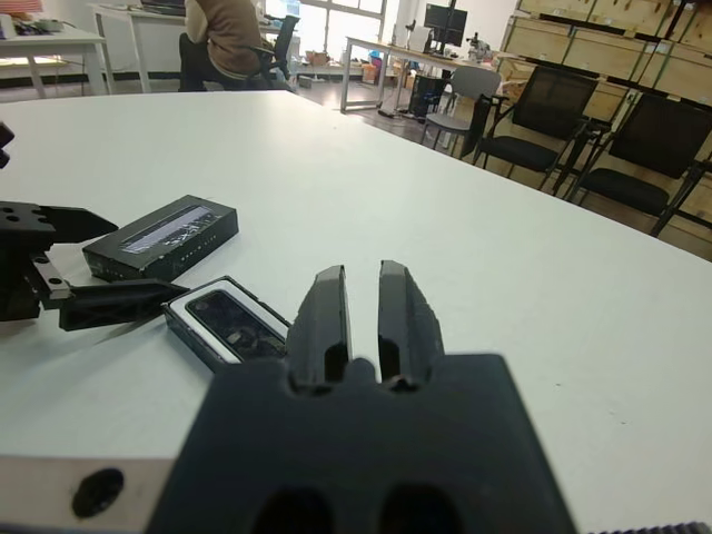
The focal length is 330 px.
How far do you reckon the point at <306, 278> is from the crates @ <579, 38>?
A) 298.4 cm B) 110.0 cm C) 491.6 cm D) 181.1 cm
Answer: A)
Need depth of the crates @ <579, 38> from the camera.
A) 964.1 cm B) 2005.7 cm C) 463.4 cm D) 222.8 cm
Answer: D)
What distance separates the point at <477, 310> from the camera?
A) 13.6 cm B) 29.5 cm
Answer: B)
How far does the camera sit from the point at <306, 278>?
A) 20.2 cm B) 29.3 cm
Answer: B)
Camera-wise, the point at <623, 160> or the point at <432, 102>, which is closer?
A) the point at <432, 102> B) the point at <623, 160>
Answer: B)
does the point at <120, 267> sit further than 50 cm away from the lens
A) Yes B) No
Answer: B)
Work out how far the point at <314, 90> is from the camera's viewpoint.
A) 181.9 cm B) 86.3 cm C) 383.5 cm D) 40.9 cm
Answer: C)
